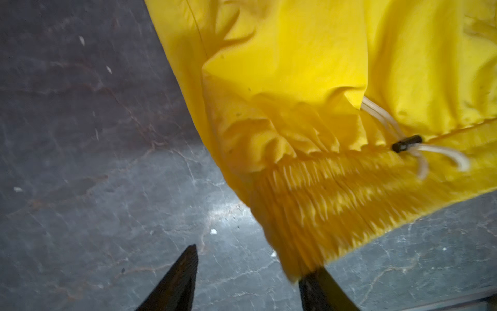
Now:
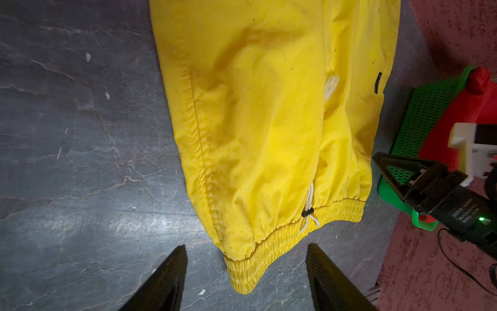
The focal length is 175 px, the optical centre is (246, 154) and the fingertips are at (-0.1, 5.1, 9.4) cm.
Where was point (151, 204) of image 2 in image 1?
[184, 164]
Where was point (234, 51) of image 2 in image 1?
out of view
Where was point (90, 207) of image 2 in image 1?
[135, 176]
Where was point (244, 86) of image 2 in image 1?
out of view
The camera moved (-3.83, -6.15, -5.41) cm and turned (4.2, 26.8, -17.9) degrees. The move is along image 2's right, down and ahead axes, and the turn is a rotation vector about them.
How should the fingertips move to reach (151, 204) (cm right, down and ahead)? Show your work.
In image 1: (184, 164)
Lens distortion: small
Corrected for the turn = (184, 164) rotated by (-4.2, -26.8, 17.9) degrees = (61, 140)
Shift in x = 61 - 151 = -90 px
Pixels from centre = 61 - 246 = -185 px
Depth = (focal length · move right - pixels from centre · move ahead) / shift = (175 · (-3.83) - (-185) · (-5.41)) / (-90) = (-670.25 - 1000.85) / (-90) = -1671.1 / (-90) = 18.6 cm
Right of the camera ≈ -10.2 cm
Down from the camera ≈ 5.0 cm
Offset = (right, down, depth) - fingertips = (-10.2, 5.0, 18.6) - (-0.1, 5.1, 9.4) = (-10.1, -0.1, 9.2) cm
Would the fingertips close on that exact spot? no
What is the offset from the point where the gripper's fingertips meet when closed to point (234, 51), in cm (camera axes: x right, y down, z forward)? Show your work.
In image 1: out of view, so can't triangulate
Estimated depth ≈ 16.7 cm
Right of the camera ≈ -1.2 cm
Down from the camera ≈ -9.1 cm
Offset = (right, down, depth) - fingertips = (-1.2, -9.1, 16.7) - (-0.1, 5.1, 9.4) = (-1.1, -14.2, 7.3) cm
Would the fingertips close on that exact spot? no
